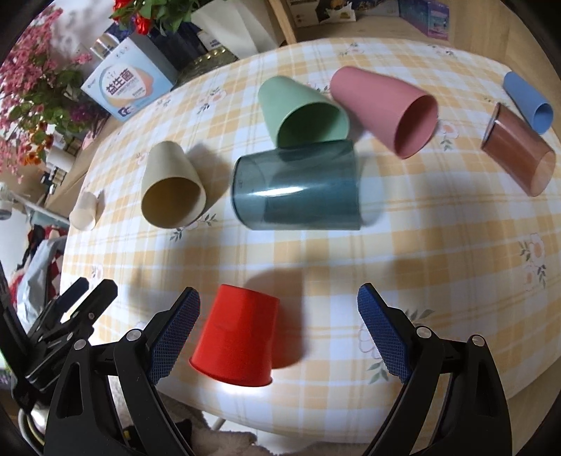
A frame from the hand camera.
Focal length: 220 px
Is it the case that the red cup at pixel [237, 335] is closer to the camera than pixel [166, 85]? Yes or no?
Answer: Yes
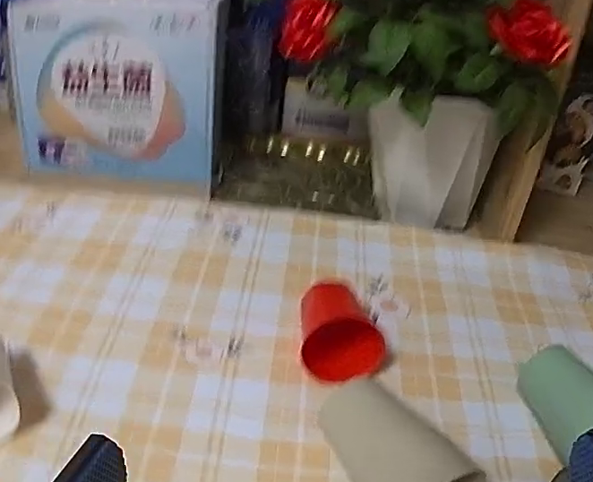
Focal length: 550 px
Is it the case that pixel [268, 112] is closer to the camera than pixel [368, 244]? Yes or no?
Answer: No
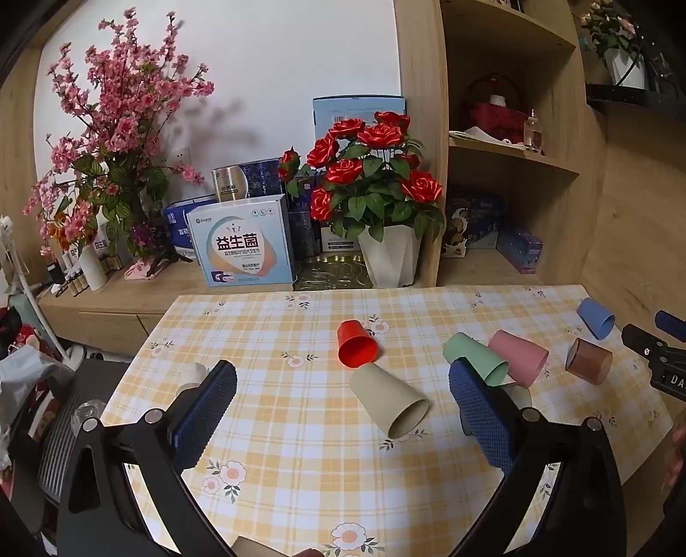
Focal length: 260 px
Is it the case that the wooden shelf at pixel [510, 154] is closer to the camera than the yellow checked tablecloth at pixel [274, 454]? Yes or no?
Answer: No
